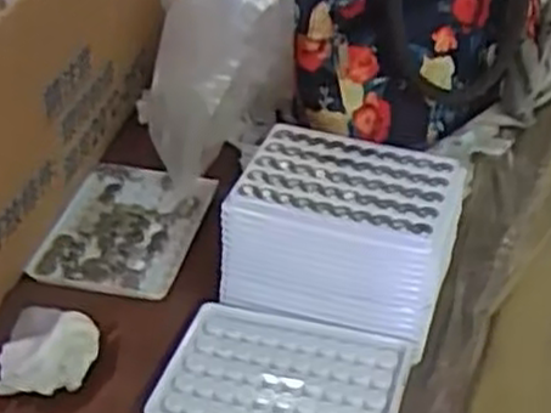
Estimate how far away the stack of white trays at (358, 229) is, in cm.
56.0
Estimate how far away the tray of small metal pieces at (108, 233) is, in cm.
62.7
